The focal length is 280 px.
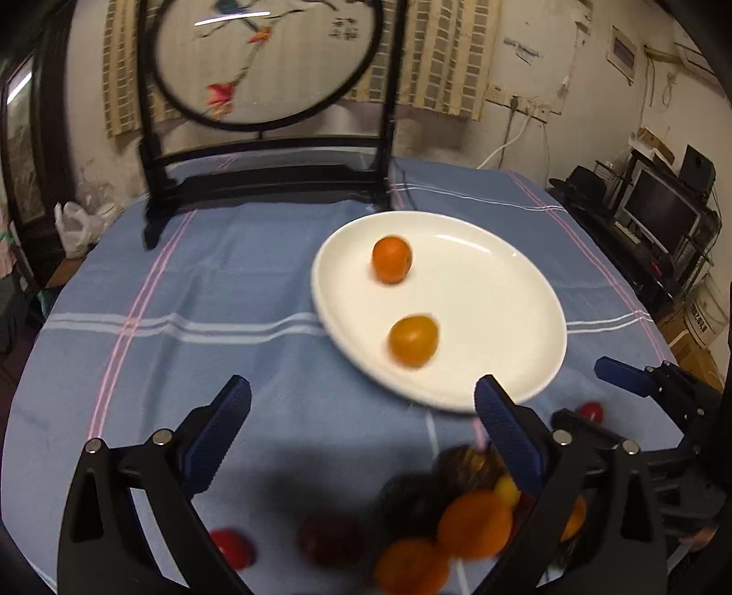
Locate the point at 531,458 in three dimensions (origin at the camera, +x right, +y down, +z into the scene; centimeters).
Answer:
(4.9, 4.5, 6.1)

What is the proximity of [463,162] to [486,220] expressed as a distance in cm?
79.0

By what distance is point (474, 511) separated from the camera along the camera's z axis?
109 mm

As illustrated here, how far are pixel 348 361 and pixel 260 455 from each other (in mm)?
101

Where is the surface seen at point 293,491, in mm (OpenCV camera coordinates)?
(-45, 123, 148)

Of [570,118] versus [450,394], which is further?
[570,118]

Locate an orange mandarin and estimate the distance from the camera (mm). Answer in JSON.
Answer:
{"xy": [391, 259], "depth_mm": 255}

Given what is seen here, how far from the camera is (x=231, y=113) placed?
0.895ft

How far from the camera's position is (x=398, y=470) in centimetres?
16.5

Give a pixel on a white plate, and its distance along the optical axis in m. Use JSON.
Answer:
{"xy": [499, 321], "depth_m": 0.263}

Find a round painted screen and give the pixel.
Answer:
(266, 60)

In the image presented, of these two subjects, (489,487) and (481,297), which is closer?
(489,487)

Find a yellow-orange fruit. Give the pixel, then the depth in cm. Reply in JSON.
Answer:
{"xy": [413, 340], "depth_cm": 19.8}

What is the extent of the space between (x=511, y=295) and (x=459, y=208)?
0.704 ft

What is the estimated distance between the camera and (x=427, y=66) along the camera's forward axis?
628mm

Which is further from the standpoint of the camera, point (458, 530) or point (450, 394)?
point (450, 394)

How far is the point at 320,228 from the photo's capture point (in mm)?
357

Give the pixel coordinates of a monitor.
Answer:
(659, 211)

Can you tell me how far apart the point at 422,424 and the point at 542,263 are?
0.32 meters

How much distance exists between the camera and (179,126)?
763 millimetres

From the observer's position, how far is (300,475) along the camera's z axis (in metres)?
0.16

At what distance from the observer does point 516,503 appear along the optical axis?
12.8cm
